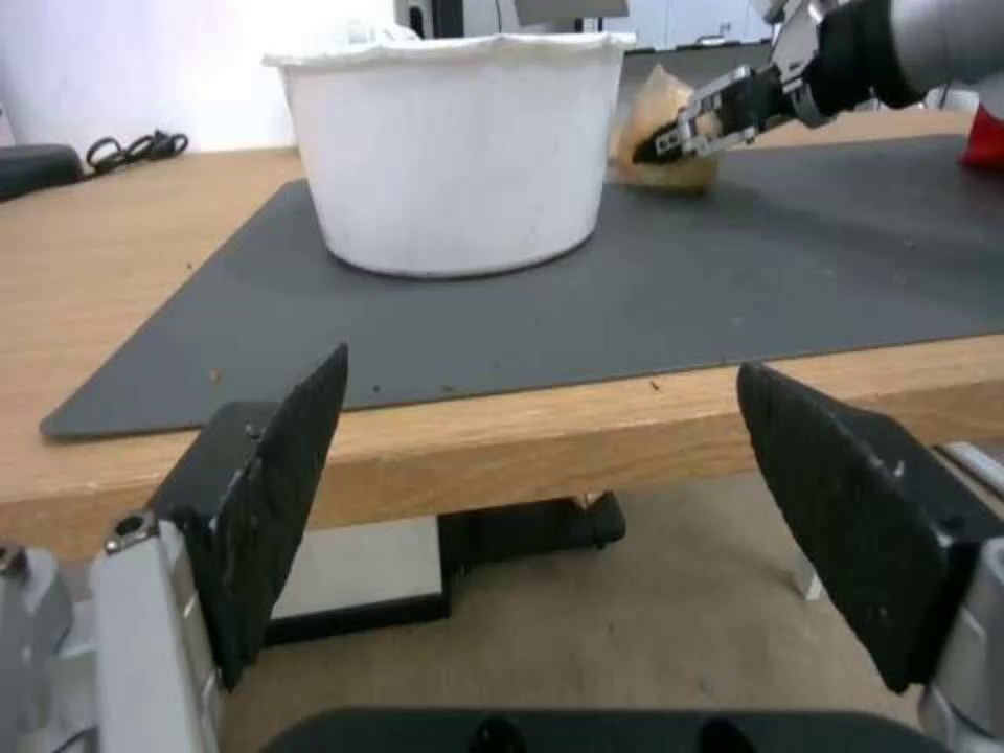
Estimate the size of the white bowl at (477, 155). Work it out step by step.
Real size ≈ 18.1 cm
Endpoints: (303, 164), (606, 149)
Apparent size = √((606 − 303)² + (164 − 149)²) = 303 px
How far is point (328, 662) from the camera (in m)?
1.052
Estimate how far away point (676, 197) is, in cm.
42.1
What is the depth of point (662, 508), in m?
1.348
